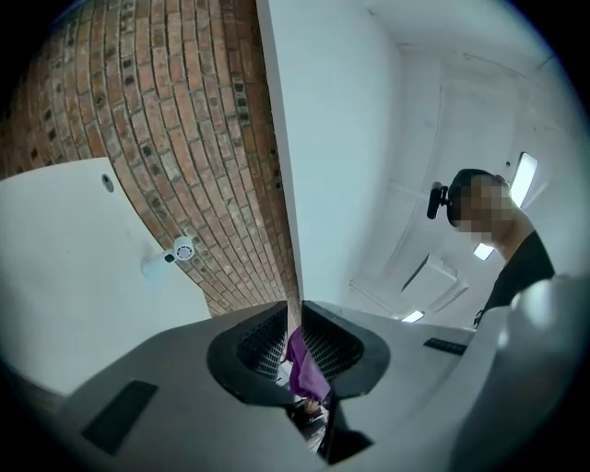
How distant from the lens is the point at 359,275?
3.101m

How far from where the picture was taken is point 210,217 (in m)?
0.607

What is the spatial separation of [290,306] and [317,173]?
1678 mm

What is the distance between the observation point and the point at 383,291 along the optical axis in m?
2.696

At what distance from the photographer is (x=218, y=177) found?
1.810 feet

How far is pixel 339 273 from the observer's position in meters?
1.990

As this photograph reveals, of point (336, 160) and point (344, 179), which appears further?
point (344, 179)

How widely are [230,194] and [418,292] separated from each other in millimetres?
3082

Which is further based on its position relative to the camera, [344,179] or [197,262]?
[344,179]

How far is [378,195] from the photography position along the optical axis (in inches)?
63.19

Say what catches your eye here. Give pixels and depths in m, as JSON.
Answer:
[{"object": "small fan", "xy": [180, 248], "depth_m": 0.352}]

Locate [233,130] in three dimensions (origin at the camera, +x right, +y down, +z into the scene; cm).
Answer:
(-26.2, -45.1, 49.0)

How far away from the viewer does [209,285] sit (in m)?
0.768

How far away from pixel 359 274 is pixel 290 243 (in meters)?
2.659

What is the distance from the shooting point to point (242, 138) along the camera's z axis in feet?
1.755

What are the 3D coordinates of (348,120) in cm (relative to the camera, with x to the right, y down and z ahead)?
(33.4, -70.5, 68.3)

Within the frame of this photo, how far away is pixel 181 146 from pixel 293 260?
1.122m

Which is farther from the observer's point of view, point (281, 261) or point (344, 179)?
point (281, 261)
